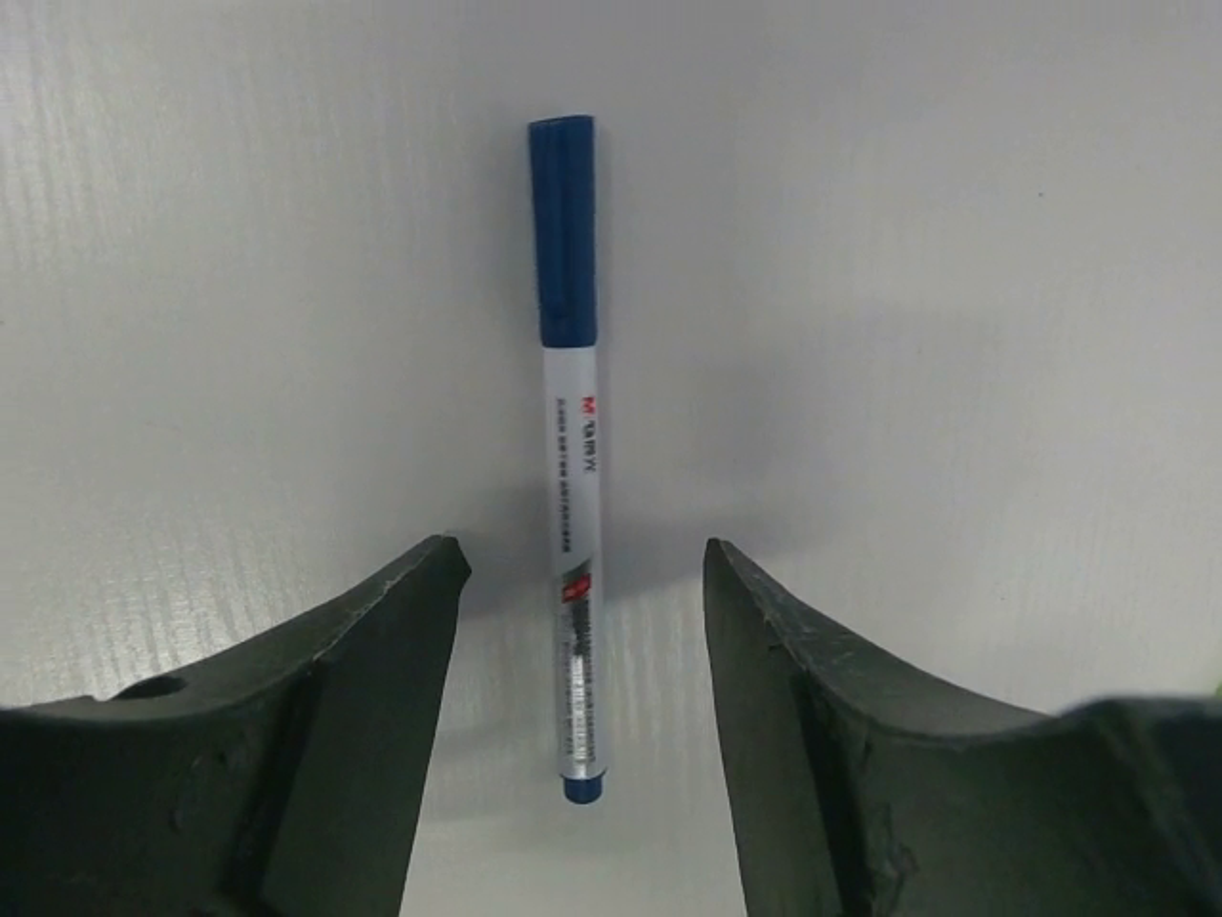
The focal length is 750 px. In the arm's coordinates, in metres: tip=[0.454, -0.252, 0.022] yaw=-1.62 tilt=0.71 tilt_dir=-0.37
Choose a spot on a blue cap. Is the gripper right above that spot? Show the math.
Blue cap: at (562, 142)
Where the gripper would land: (608, 549)
Error right in the picture ≈ -0.009 m
Error up in the picture ≈ 0.077 m
Picture right, in the arm's axes = (cos(yaw), sin(yaw)) = (cos(-1.62), sin(-1.62)) = (-0.049, -0.999)
Picture up, in the arm's axes = (-sin(yaw), cos(yaw)) = (0.999, -0.049)
Move = error right · picture right + error up · picture up = -0.009 · (-0.049, -0.999) + 0.077 · (0.999, -0.049) = (0.077, 0.005) m
Goal = tip + move = (0.454, -0.252) + (0.077, 0.005) = (0.531, -0.247) m
Distance to move = √(0.077² + 0.005²) = 0.077 m
Lined up (within 0.02 m)? 0.077 ≥ 0.02, so no
